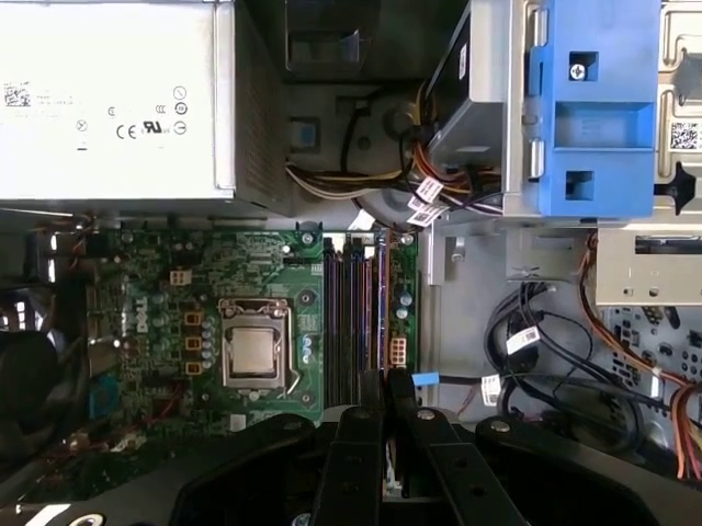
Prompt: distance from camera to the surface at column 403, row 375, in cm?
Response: Looks like 15.5 cm.

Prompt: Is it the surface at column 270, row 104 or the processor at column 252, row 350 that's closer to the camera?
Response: the surface at column 270, row 104

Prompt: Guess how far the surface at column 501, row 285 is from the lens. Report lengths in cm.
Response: Roughly 33.3 cm.

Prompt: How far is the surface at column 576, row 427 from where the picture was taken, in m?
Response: It's about 0.304 m away.

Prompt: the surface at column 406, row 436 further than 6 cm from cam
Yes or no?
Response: Yes.

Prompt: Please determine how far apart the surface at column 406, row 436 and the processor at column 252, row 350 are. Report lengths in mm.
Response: Just about 219 mm.

